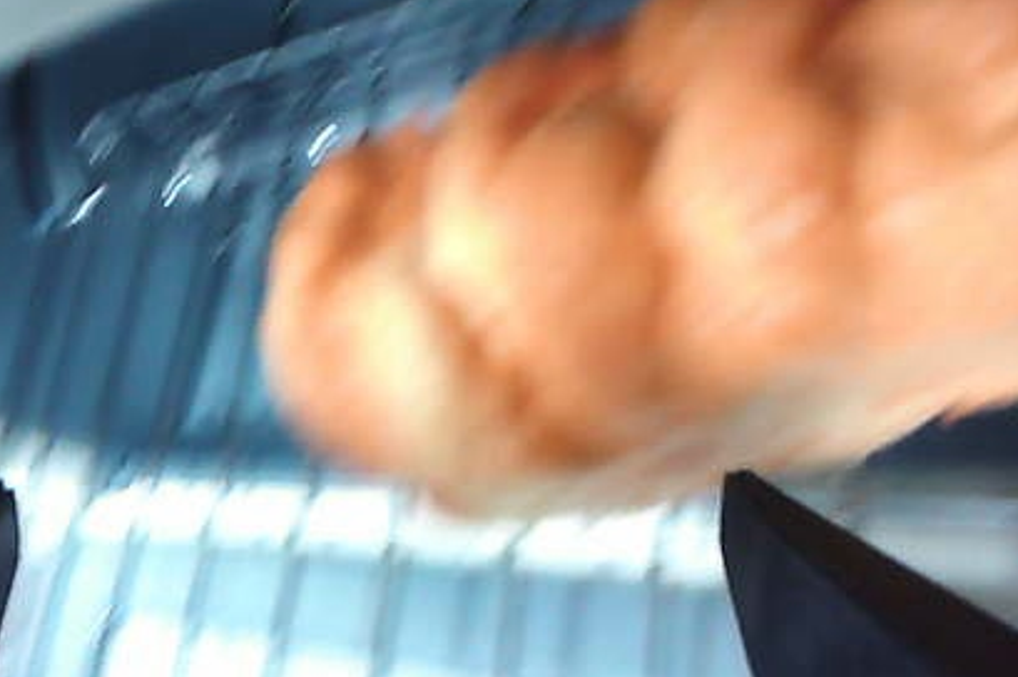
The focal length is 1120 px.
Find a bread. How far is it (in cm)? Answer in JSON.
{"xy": [723, 247], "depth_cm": 10.7}
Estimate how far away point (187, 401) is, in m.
0.303
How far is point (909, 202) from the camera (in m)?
0.098
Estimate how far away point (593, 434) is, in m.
0.126
